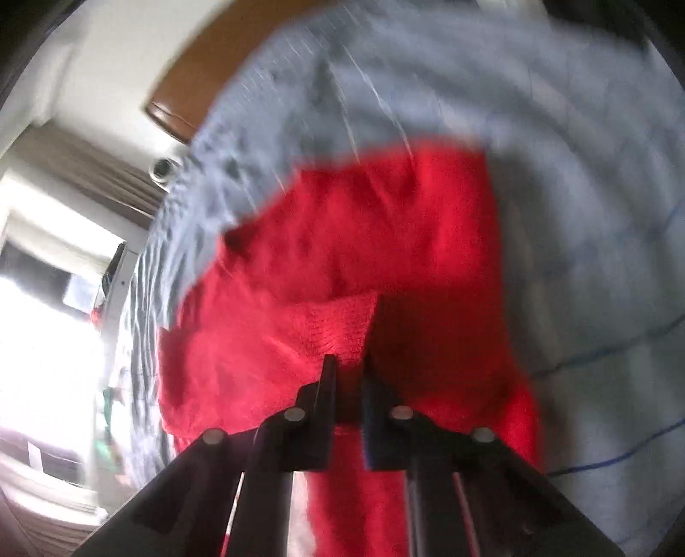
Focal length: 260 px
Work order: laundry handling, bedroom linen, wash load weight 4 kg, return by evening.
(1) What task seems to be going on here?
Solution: The gripper seems to be handling a red knitted garment, perhaps to fold it or pick it up.
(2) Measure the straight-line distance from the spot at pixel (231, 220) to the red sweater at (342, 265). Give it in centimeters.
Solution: 24.4
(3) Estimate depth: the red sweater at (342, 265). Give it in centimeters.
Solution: 17.7
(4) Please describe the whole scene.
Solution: A black two-fingered gripper reaches in over a red knitted garment lying on a rumpled grey-blue cloth with darker blue lines. A bright window with curtains is on the left, and a brown object stands near a pale wall at the top. The picture is tilted and somewhat blurry.
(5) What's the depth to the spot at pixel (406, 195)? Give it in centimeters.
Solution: 17.0
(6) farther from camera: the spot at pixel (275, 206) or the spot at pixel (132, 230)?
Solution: spot at pixel (132, 230)
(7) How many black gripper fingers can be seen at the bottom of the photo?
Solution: Two black gripper fingers can be seen.
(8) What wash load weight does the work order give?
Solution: 4 kg
